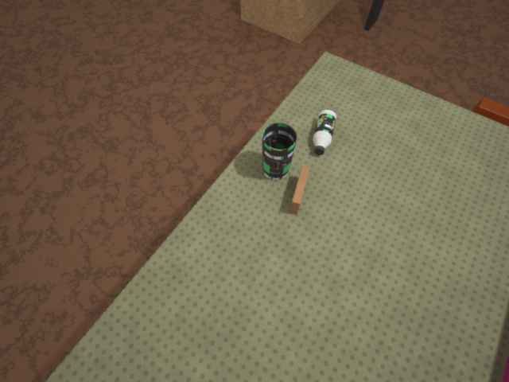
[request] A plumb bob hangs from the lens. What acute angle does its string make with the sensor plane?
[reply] 61 deg.
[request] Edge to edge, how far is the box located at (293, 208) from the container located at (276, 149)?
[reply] 0.032 m.
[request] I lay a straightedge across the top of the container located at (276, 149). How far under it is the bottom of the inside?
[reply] 0.149 m.
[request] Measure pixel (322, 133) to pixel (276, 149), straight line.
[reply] 0.149 m.
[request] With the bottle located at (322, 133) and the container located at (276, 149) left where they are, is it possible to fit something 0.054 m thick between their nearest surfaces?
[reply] Yes.
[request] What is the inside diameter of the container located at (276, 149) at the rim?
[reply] 0.086 m.
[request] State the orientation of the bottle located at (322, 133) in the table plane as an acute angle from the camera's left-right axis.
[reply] 73 deg.
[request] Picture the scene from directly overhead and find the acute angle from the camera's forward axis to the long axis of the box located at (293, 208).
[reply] 17 deg.
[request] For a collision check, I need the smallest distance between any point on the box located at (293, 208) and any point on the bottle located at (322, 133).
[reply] 0.087 m.
